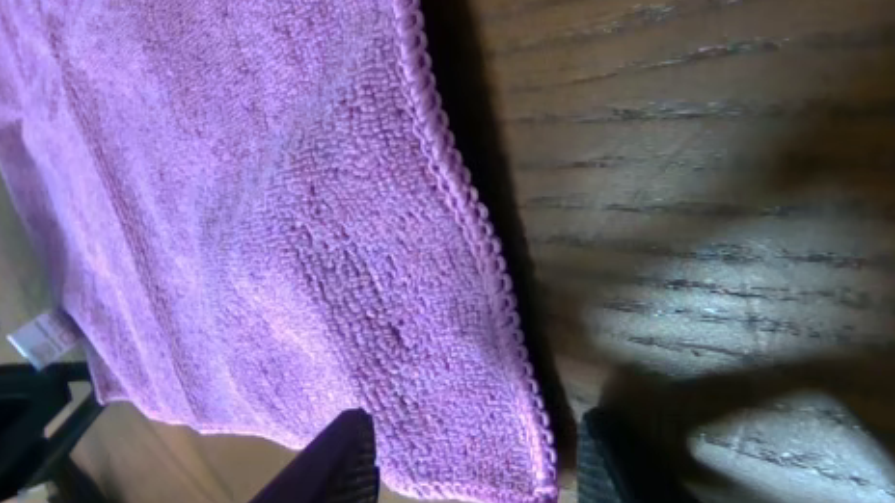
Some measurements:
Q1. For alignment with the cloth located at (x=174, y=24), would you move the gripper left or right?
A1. left

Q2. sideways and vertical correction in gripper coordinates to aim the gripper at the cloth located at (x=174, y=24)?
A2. 69 millimeters to the left, 54 millimeters up

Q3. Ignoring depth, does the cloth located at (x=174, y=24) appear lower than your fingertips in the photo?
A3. no

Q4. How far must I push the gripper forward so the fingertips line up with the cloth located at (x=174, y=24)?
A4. 76 millimeters

